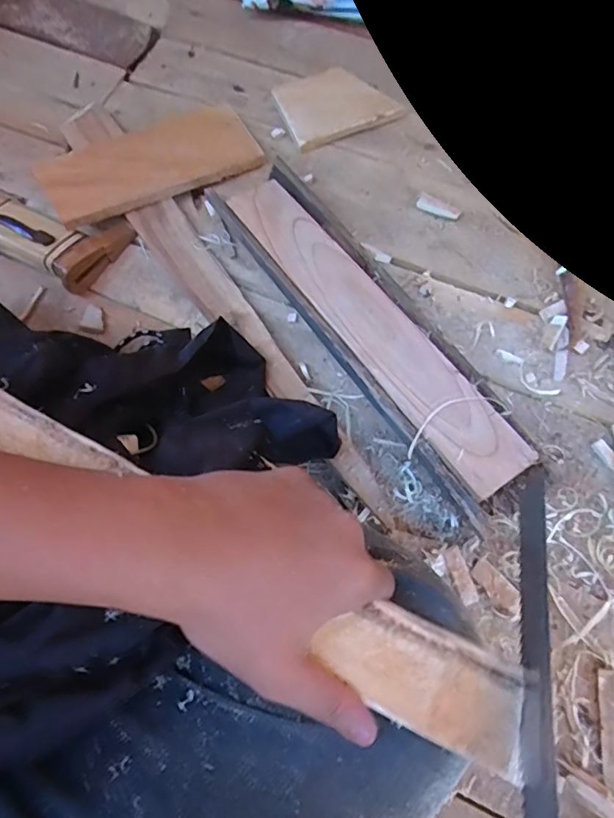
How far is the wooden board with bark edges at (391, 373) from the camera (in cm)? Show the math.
Edge pixels: (214, 186), (516, 507)
Actual size ≈ 40.8 cm
Size in the image = √((516 - 214)² + (507 - 186)²) = 441 px
Focal length ≈ 520 px
Depth = focal length × actual size / size in the image = 520 × 40.8 / 441 = 48.1 cm
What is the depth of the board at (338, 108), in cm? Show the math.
Edge pixels: (292, 139), (397, 102)
Actual size ≈ 13.5 cm
Size in the image = √((397 - 292)² + (139 - 102)²) = 111 px
Depth = focal length × actual size / size in the image = 520 × 13.5 / 111 = 63.2 cm
